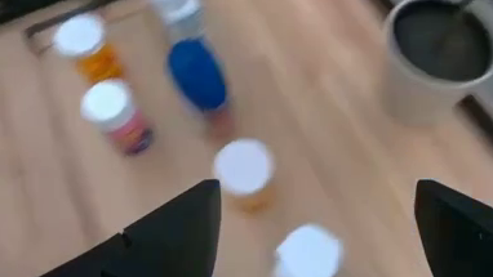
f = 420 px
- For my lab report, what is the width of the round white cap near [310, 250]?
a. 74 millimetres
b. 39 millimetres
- b
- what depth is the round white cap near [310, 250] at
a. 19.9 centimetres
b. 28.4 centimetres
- b
